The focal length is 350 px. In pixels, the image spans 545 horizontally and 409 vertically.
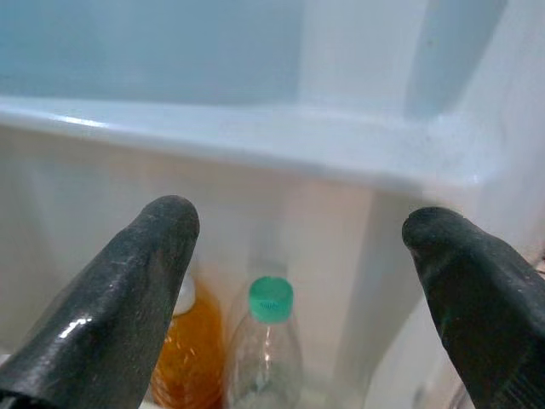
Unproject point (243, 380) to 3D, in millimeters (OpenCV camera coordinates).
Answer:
(-20, 141, 267)

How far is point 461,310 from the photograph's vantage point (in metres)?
0.076

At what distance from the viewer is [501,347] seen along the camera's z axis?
65 millimetres

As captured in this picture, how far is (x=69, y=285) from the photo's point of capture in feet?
0.202

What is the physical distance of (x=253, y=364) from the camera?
0.859 ft

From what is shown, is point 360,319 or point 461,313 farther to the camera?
point 360,319

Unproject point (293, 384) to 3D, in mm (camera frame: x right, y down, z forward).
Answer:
(21, 149, 275)

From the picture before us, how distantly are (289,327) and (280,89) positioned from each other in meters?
0.171

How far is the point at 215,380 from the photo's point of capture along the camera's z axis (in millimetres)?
284

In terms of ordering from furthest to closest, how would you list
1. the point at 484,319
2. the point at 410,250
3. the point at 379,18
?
the point at 379,18, the point at 410,250, the point at 484,319

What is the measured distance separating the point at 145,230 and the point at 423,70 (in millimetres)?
135

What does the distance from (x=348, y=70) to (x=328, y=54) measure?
0.041 ft

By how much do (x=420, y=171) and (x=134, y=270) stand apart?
108 mm

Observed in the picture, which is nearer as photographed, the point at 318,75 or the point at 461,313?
the point at 461,313

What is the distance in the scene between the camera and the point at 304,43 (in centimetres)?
16.4

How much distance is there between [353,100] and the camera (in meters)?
0.165

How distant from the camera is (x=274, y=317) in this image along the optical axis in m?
0.227

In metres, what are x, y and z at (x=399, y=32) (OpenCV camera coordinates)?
(0.058, -0.074, 0.148)

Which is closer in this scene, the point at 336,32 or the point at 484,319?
the point at 484,319

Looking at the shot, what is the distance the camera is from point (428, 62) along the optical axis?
0.477ft

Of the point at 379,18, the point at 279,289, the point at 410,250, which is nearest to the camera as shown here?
the point at 410,250

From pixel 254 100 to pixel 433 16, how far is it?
0.290 feet

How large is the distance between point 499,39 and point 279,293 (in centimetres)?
17.7
